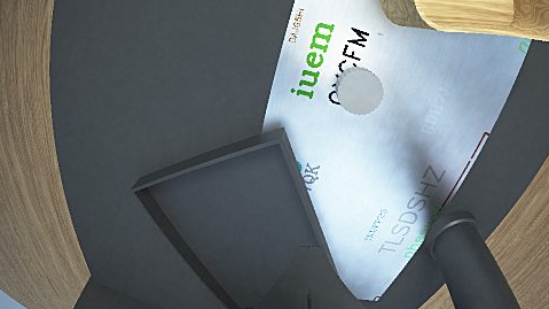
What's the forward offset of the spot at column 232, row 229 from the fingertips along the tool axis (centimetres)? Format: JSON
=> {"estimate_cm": 18.9}
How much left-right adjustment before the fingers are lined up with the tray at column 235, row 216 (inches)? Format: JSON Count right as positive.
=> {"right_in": -3.8}
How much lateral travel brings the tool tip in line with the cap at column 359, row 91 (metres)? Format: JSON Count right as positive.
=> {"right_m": 0.044}
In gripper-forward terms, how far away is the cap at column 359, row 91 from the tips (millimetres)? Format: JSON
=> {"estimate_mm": 176}
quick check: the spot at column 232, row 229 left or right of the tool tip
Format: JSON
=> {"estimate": "left"}
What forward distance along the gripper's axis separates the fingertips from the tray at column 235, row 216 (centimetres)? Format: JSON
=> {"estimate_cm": 18.9}
